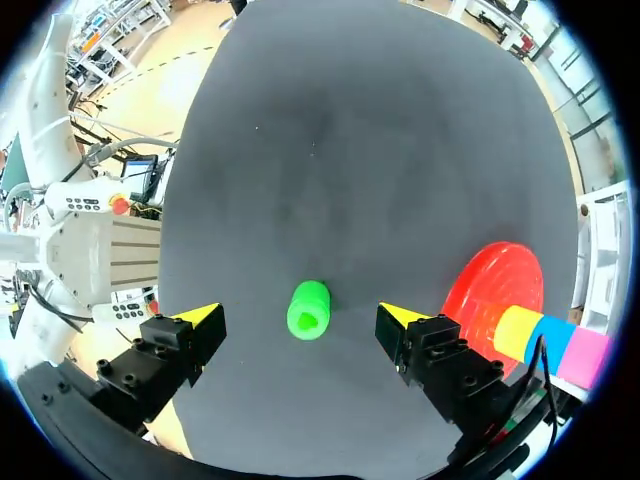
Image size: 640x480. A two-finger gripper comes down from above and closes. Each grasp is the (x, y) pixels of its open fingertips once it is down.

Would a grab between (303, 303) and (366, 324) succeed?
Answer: No

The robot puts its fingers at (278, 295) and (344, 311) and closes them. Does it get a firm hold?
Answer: Yes

